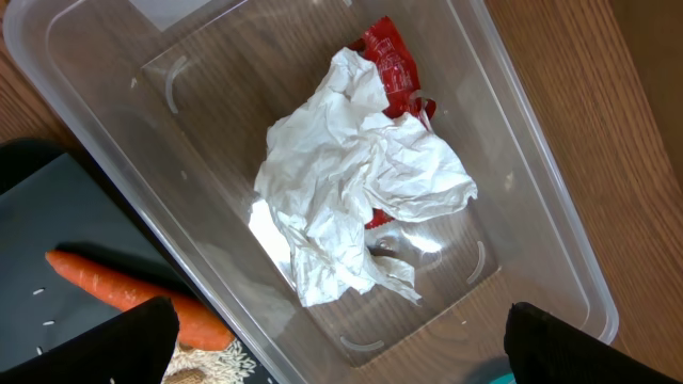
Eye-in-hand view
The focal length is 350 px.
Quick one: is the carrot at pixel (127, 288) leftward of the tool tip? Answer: Yep.
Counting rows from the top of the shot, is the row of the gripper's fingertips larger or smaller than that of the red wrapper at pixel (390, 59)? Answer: Larger.
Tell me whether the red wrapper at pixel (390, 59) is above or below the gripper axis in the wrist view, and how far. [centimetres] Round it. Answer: 5 cm up.
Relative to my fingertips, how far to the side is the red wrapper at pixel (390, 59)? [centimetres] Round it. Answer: 3 cm right.
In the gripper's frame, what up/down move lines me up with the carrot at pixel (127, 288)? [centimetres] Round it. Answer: 9 cm down.
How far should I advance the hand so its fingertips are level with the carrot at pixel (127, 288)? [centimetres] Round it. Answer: 11 cm.
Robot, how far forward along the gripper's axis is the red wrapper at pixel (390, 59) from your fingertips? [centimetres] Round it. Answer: 16 cm.
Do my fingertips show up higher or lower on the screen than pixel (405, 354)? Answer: Higher.
